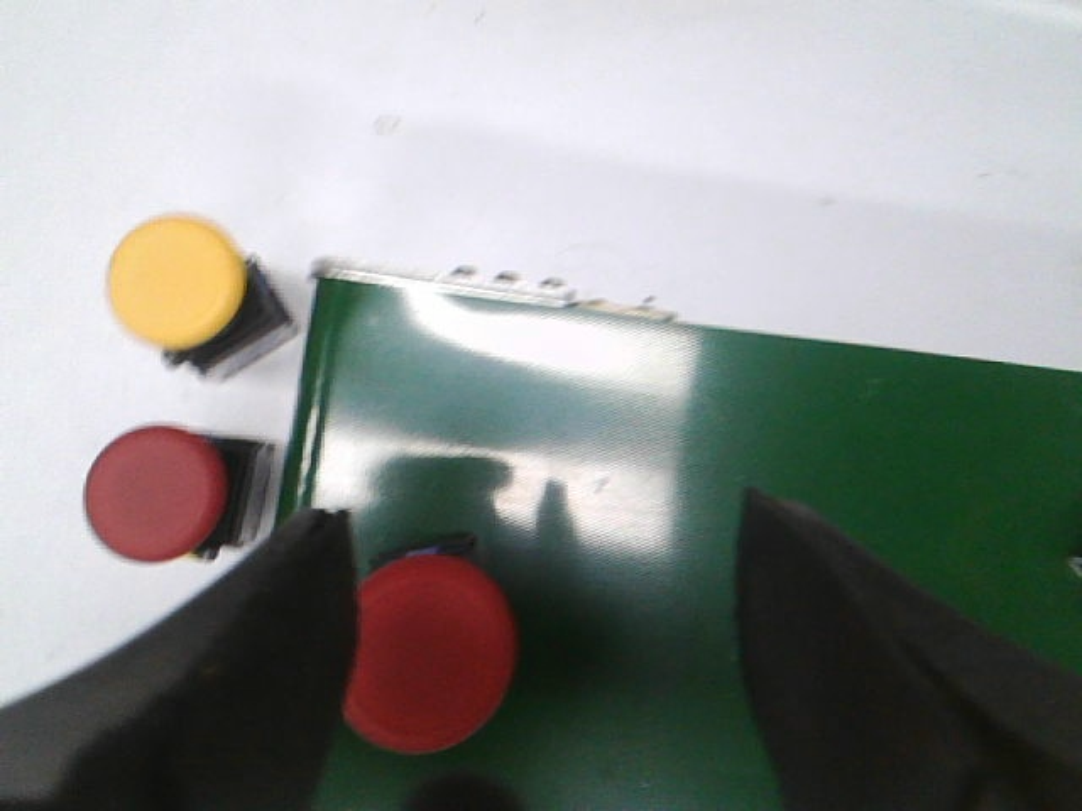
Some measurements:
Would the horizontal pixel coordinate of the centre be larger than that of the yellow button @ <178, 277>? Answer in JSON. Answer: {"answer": "yes"}
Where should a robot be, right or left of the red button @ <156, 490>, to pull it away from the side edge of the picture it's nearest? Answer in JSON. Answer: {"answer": "right"}
